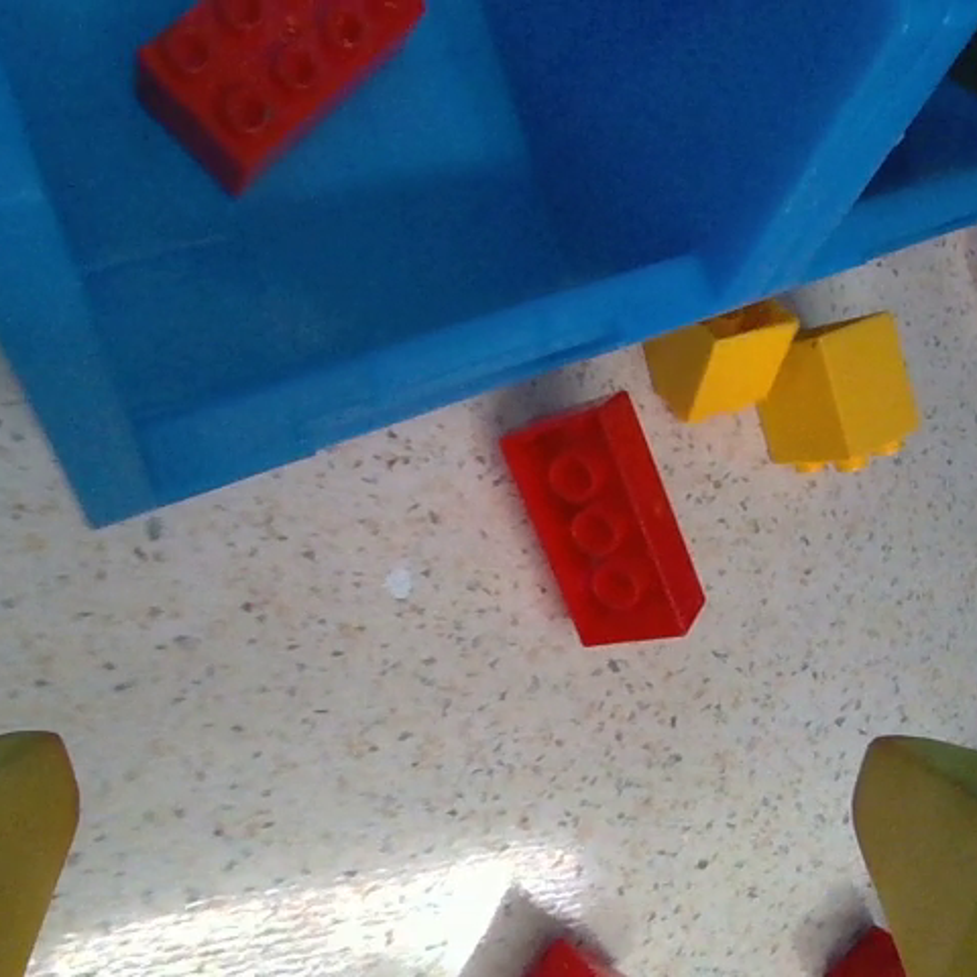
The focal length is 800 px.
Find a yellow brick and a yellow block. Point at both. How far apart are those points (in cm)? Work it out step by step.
Yellow brick: at (837, 408), depth ≈ 23.0 cm
Yellow block: at (719, 365), depth ≈ 22.2 cm
Difference across the image ≈ 3.9 cm
Depth difference = 23.0 - 22.2 = 0.8 cm
Total distance = √(difference across the image² + depth difference²) = √(3.9² + 0.8²) = 4.0 cm
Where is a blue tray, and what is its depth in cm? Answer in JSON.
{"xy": [564, 182], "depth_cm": 21.5}
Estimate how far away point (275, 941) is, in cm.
19.8
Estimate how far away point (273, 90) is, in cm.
18.4
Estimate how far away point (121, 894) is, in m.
0.18
